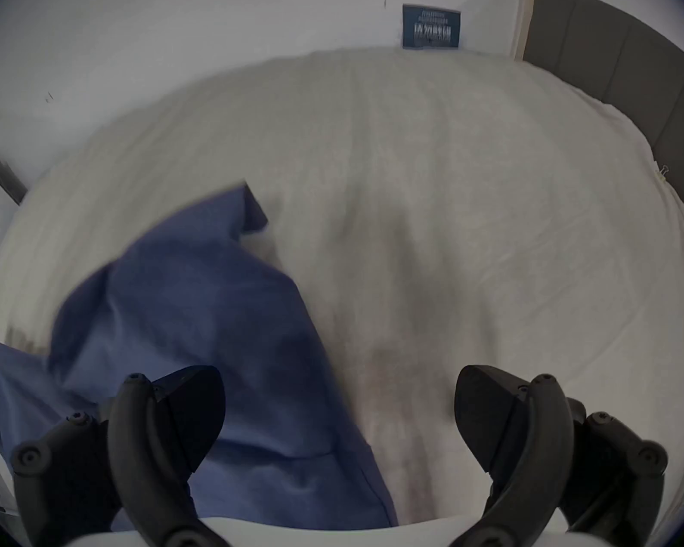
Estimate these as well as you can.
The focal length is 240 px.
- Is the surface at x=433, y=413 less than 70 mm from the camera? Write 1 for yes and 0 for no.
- 0
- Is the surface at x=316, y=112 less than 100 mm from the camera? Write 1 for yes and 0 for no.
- 0
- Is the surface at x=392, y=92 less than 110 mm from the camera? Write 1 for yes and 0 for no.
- 0
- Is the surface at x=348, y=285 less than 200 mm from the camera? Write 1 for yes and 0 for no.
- 1
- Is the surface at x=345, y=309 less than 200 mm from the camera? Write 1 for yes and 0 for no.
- 1
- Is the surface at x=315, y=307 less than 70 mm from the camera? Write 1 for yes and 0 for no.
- 0
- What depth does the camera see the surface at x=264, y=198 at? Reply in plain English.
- In camera coordinates, the surface at x=264, y=198 has a depth of 161 mm.
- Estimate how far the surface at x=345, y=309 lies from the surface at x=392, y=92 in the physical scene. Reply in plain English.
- The segment joining the surface at x=392, y=92 and the surface at x=345, y=309 has a length of 261 mm.
